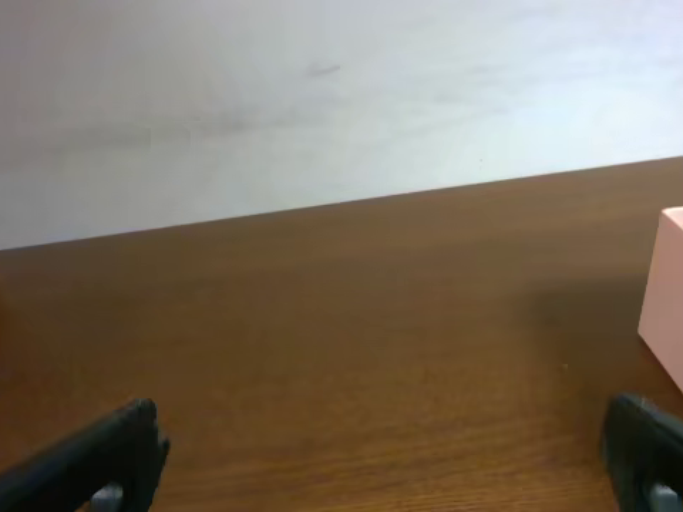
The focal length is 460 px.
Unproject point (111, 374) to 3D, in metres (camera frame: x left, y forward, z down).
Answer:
(0.190, 0.403, 0.099)

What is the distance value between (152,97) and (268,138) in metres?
0.144

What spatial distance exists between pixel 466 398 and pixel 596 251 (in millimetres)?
226

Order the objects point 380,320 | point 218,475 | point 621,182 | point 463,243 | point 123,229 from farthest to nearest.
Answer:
point 123,229 > point 621,182 > point 463,243 > point 380,320 > point 218,475

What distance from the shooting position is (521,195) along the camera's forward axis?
55.8 cm

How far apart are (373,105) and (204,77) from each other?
0.205 m

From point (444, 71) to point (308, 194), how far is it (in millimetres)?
235

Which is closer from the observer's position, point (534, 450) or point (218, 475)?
point (534, 450)

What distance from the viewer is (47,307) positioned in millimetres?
523

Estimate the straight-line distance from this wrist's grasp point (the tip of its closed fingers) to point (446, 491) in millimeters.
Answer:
192

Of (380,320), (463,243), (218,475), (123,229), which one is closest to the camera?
(218,475)

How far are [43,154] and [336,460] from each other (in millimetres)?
571

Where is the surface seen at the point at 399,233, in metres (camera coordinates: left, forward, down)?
(-0.067, 0.529, -0.025)

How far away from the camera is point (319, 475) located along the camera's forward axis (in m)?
0.278

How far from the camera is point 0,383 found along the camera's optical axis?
1.380 feet

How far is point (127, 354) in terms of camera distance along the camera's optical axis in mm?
423

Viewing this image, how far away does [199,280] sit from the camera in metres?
0.515

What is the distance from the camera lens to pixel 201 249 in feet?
1.913

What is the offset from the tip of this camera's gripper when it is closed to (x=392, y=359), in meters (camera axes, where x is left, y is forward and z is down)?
(-0.031, 0.258, 0.045)

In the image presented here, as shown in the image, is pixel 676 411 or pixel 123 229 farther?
pixel 123 229

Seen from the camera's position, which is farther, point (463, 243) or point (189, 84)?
point (189, 84)

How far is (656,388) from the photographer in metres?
0.279

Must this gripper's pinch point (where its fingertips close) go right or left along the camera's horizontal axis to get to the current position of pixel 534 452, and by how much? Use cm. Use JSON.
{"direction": "right", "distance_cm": 10.5}

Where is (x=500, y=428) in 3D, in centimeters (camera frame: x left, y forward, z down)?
(-9.9, 27.9, 10.8)

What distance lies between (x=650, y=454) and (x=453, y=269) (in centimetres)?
37.5

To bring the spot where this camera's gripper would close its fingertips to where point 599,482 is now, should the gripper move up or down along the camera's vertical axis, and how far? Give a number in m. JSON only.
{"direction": "down", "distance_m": 0.089}

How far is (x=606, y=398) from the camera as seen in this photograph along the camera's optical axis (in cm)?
28.0
